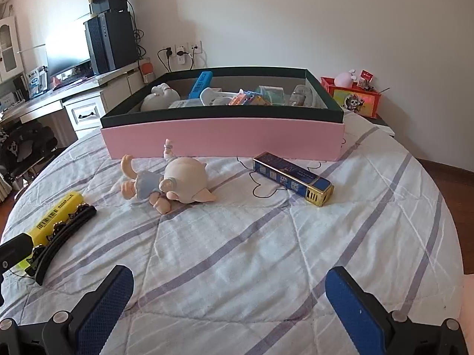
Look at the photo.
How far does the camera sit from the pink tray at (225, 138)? about 9.3in
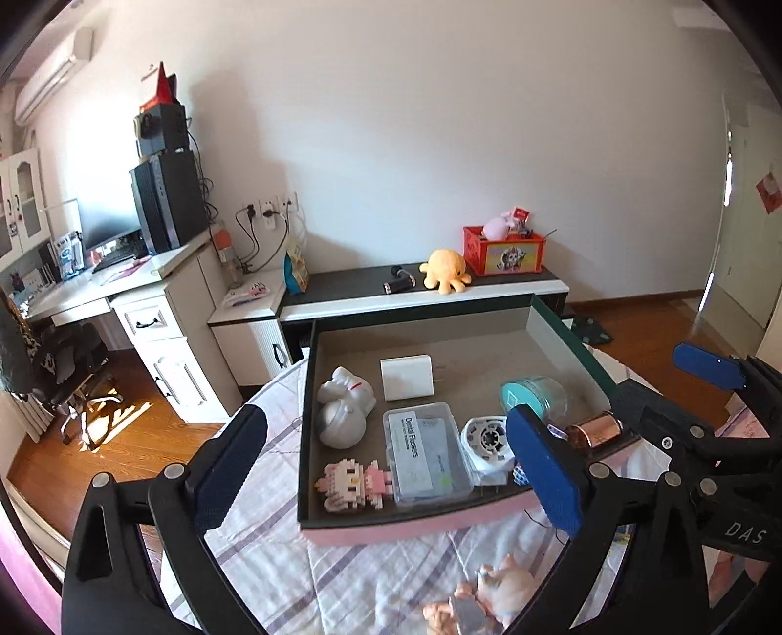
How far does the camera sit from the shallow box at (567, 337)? about 11.4in
